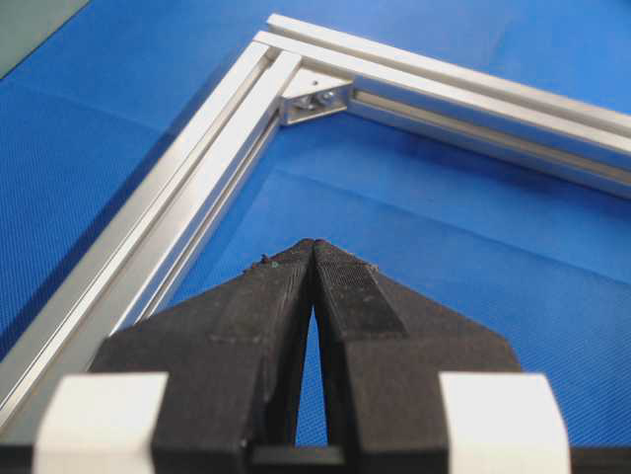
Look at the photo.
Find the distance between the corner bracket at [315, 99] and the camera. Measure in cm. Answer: 32.0 cm
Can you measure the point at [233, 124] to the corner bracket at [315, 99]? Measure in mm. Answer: 53 mm
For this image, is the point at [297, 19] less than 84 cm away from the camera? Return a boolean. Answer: true
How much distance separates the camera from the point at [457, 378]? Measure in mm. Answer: 69 mm
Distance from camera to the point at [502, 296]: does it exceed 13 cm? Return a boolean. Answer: true
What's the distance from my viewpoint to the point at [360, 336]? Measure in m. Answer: 0.079 m
